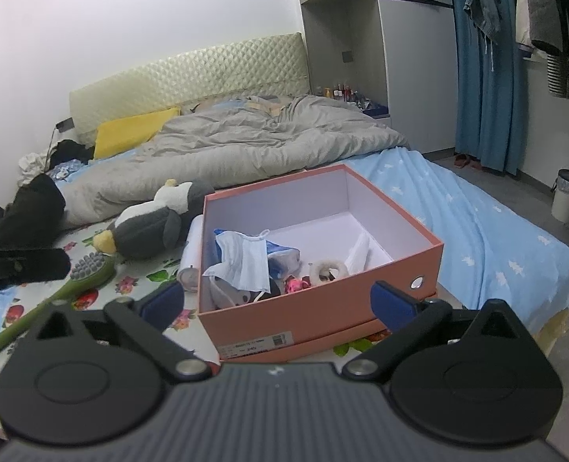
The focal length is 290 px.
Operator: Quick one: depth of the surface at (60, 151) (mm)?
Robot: 1595 millimeters
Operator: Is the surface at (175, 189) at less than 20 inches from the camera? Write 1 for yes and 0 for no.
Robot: 0
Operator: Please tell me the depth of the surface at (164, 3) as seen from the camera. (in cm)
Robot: 149.4 centimeters
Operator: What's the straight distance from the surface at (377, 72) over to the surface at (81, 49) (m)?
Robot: 2.228 meters
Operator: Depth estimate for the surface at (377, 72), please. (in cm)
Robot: 177.7 centimeters
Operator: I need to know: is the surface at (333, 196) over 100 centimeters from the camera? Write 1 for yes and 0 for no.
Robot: 0
